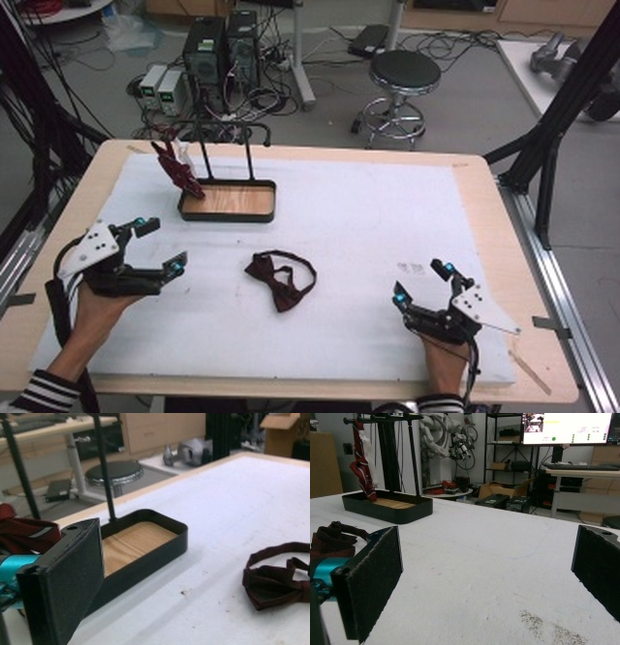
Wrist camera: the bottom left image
What's the 3D distance the tray @ (144, 543) to pixel (273, 637), in m? Roughly is fine. Answer in a sentence.

The tray @ (144, 543) and pixel (273, 637) sit about 0.19 m from each other.

How far back from the lens is pixel (27, 639), in m? Roughly is fine. Answer in a sentence.

The z-distance from the camera to pixel (27, 639) is 0.24 m.

what is distance of the tray @ (144, 543) to the camera
[m] Roughly is fine. Answer in a sentence.

The depth of the tray @ (144, 543) is 0.34 m.

how far away is pixel (52, 434) from the camera in this shot
[m] Roughly is fine. Answer in a sentence.

The z-distance from the camera to pixel (52, 434) is 1.33 m.

Estimate depth: pixel (273, 637). [m] Roughly is fine. Answer in a sentence.

The scene depth at pixel (273, 637) is 0.21 m.

At what distance from the camera does pixel (169, 580) appear, in m? Roughly is fine. Answer in a sentence.

Looking through the camera, pixel (169, 580) is about 0.29 m away.

Give me the direct distance from pixel (111, 550) to pixel (8, 468). [m] Roughly is fine. Answer in a sentence.

Pixel (111, 550) and pixel (8, 468) are 1.58 m apart.

ok so pixel (111, 550) and pixel (8, 468), which one is further away from the camera in this shot
Answer in a sentence.

Out of pixel (111, 550) and pixel (8, 468), the one further from the camera is pixel (8, 468).

